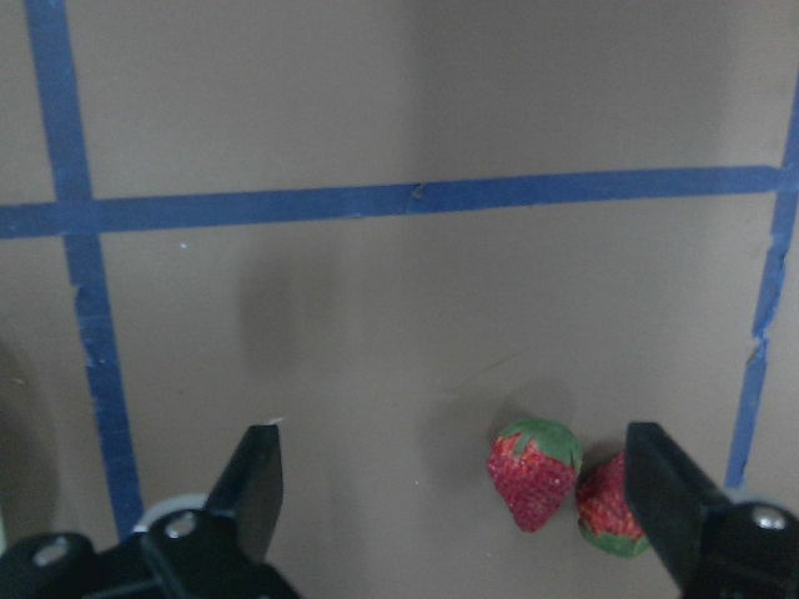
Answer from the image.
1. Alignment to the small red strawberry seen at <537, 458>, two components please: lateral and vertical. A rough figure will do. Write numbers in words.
Right by three centimetres / down by two centimetres.
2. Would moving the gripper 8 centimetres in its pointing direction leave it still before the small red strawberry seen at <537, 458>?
No.
